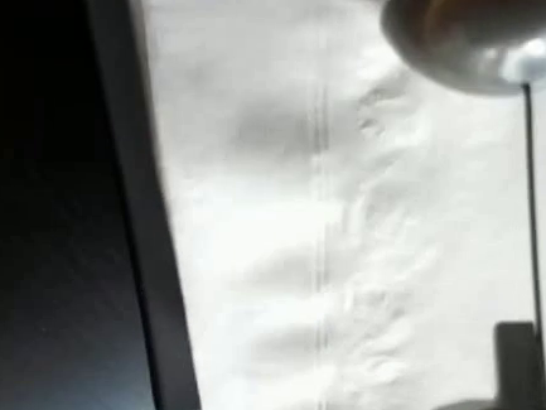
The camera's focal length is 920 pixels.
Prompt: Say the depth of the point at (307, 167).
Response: 17.4 centimeters from the camera.

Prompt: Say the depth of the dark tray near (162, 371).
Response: 27.8 centimeters from the camera.

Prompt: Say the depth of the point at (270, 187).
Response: 17.7 centimeters from the camera.

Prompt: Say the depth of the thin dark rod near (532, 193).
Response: 17.9 centimeters from the camera.

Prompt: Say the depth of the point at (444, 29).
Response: 14.0 centimeters from the camera.

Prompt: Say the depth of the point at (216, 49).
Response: 15.9 centimeters from the camera.

